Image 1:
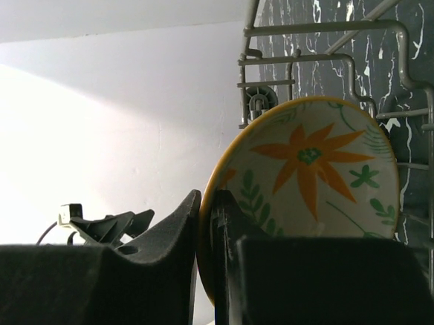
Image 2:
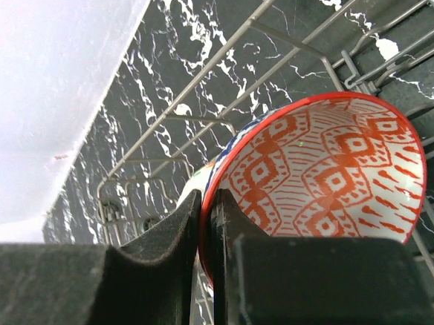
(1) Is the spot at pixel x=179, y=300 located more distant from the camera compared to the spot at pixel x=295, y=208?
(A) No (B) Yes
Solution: A
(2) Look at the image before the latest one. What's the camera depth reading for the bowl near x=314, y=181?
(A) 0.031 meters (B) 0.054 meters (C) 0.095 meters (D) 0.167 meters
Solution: D
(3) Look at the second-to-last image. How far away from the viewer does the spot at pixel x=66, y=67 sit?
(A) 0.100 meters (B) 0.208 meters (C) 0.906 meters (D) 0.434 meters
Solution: C
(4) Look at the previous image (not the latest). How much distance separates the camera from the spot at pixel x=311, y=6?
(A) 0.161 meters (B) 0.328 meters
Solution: B
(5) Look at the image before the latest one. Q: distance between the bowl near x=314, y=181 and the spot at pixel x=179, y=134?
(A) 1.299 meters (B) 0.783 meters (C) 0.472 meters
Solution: B
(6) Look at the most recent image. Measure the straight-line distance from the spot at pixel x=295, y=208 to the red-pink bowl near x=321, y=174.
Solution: 0.027 meters
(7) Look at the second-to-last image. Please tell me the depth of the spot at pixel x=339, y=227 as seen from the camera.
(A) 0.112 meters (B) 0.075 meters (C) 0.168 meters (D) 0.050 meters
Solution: C
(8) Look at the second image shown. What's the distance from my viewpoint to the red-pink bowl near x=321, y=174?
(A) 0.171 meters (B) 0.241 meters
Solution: A
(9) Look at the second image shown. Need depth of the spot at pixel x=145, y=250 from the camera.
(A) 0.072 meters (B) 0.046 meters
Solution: A
